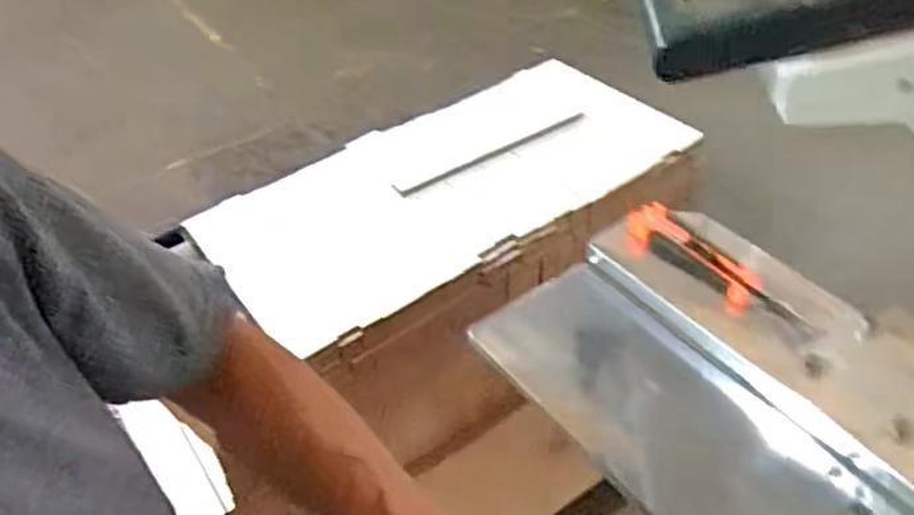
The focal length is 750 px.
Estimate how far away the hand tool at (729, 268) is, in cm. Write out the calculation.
Opposite edges: (636, 209), (807, 336)
Physical size across the line of sight ≈ 17.9 cm
Apparent size = sqrt((807 - 636)^2 + (336 - 209)^2) = 213 px
Depth = focal length * physical size / apparent size = 750 * 17.9 / 213 = 63.0 cm
